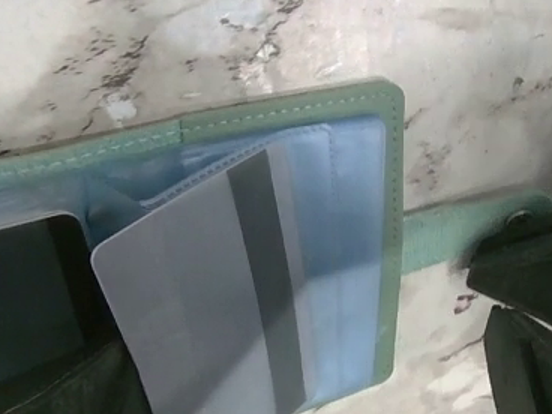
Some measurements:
How far does point (474,350) lie from the point of view of this shot, in cm?
Answer: 21.6
Camera-to-point (171,254) range, in cm?
Answer: 12.6
Quick one: point (233,48) or point (117,411), which is farther out from the camera?
Answer: point (233,48)
Give me the range from the camera to point (21,83). Answer in cm.
Answer: 12.5
